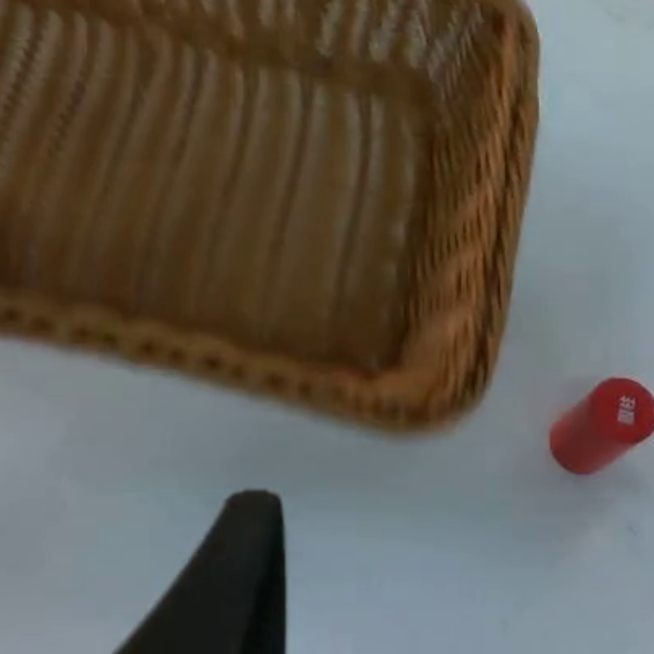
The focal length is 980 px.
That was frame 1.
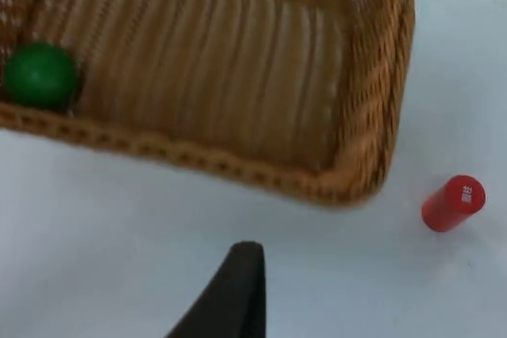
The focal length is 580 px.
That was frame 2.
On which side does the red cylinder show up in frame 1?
right
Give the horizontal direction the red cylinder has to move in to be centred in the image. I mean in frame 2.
left
